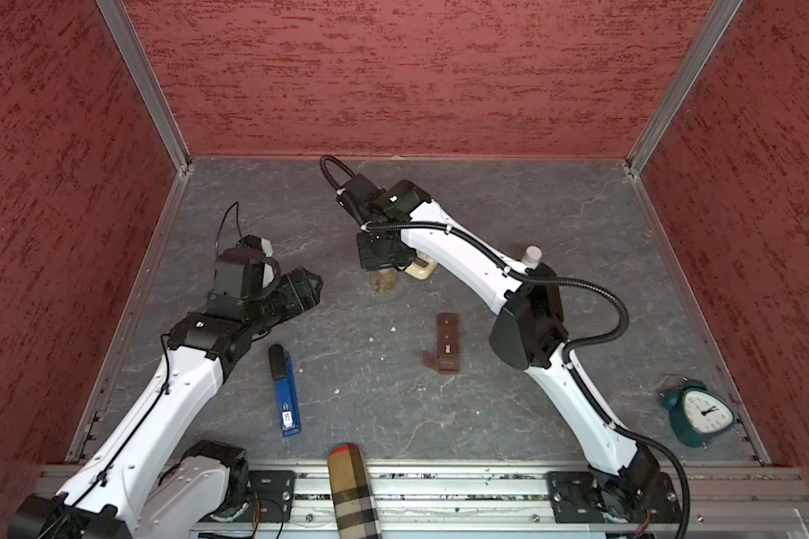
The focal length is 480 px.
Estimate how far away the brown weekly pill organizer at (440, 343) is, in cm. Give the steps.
Endpoints: (440, 313), (440, 373)
True size ≈ 11.4 cm
Size in pixels = 373 - 313 = 60 px
Depth = focal length · true size / size in pixels = 480 · 11.4 / 60 = 91.2 cm
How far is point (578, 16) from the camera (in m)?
0.96
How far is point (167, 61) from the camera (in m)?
1.05
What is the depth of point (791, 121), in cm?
79.5
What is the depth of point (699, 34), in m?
0.97
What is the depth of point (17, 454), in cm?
73.4
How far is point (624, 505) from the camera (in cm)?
65.2
